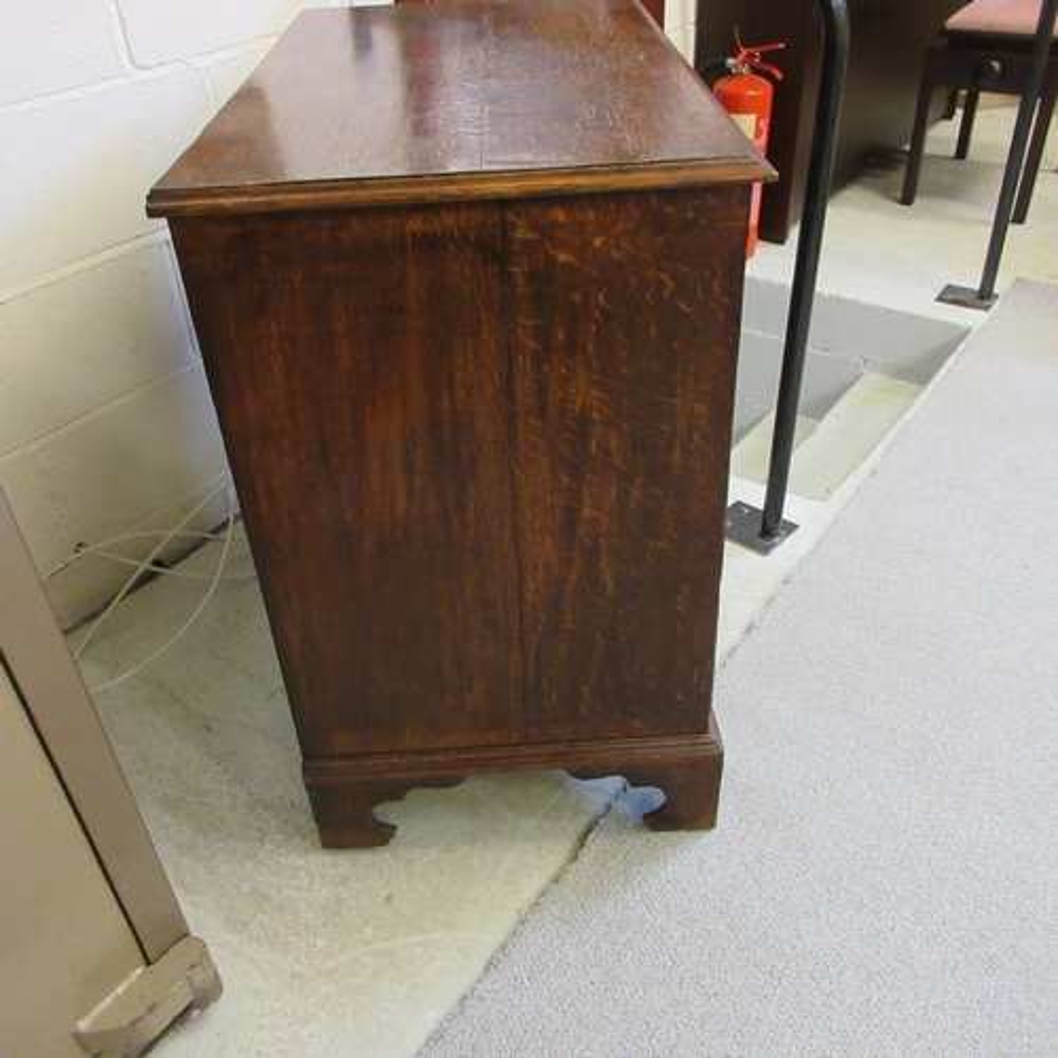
In terms of depth, which comes first from the camera: the black post base plate at (x=752, y=530) or the red fire extinguisher at (x=750, y=111)?
A: the red fire extinguisher B: the black post base plate
Answer: B: the black post base plate
Report the depth value at the surface at (x=667, y=511).
A: 94 cm B: 53 cm C: 305 cm D: 170 cm
Answer: D: 170 cm
distance the surface at (x=667, y=511) and the red fire extinguisher at (x=750, y=111)
A: 352 cm B: 770 cm C: 161 cm
Answer: C: 161 cm
At what distance from the camera does the surface at (x=369, y=673) appear?
A: 179 cm B: 83 cm C: 843 cm D: 388 cm
Answer: A: 179 cm
I want to know how far the surface at (x=248, y=407) is from the camera.
A: 162 cm B: 93 cm
Answer: A: 162 cm
Say the depth of the surface at (x=709, y=426).
A: 93 cm B: 165 cm C: 294 cm
Answer: B: 165 cm
Between the black post base plate at (x=752, y=530) and the surface at (x=248, y=407), how far is it?
A: 101 cm B: 26 cm C: 202 cm D: 51 cm
Answer: A: 101 cm
What is the true 3D distance from the surface at (x=709, y=426) to the surface at (x=369, y=673)?
A: 6 cm B: 50 cm C: 25 cm D: 13 cm
Answer: B: 50 cm
